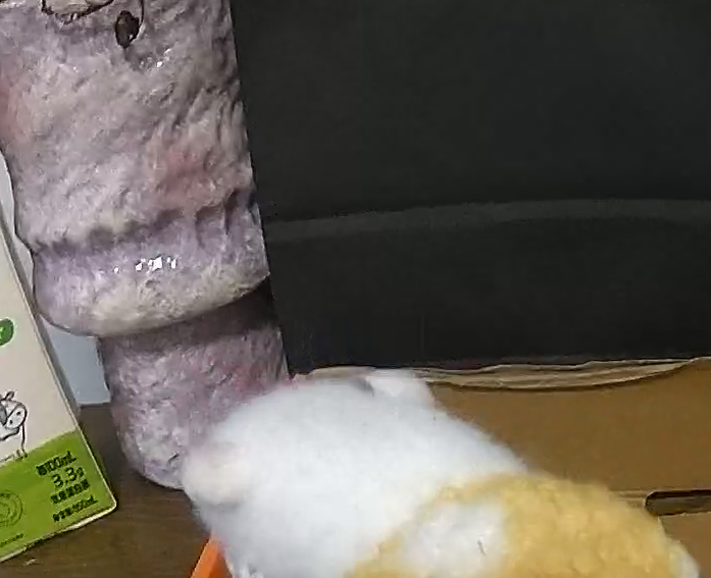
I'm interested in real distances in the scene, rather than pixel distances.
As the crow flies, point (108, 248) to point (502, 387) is 167 millimetres.
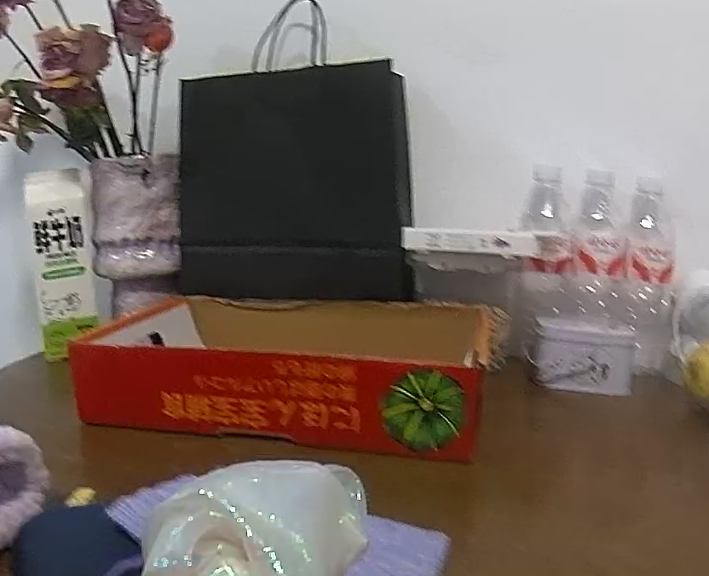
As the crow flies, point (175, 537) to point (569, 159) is 699 millimetres.
